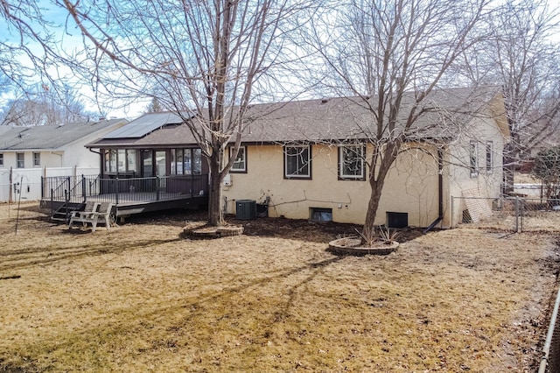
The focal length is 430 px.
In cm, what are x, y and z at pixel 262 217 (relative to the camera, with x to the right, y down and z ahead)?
(-57, 105, 1456)

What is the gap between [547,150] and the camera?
59.1 ft

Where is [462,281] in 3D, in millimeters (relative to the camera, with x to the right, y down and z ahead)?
(2922, 1521, 6926)

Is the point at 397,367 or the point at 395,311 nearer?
the point at 397,367

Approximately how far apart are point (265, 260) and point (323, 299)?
2.64 metres

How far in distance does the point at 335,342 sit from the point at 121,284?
3976 mm

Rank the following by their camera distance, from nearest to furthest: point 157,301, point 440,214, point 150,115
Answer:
1. point 157,301
2. point 440,214
3. point 150,115

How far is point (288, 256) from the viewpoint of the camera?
351 inches

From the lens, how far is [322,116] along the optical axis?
1413cm

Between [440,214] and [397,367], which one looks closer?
[397,367]

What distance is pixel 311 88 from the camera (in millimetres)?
10219

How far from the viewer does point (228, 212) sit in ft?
51.3

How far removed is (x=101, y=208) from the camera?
13.1 meters

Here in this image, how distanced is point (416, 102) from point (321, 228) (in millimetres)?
4886

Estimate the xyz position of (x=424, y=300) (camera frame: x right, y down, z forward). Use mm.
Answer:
(2007, 1583, 5992)

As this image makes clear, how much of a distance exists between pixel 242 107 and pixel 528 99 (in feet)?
43.4

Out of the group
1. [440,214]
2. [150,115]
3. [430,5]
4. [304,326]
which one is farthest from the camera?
[150,115]

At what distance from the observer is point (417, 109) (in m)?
9.84

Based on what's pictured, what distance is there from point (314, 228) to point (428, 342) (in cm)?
788

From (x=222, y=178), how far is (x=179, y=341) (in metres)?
7.06

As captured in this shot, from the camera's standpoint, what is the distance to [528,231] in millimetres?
11180

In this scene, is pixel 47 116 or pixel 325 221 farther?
pixel 47 116

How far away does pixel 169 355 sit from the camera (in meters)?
4.39
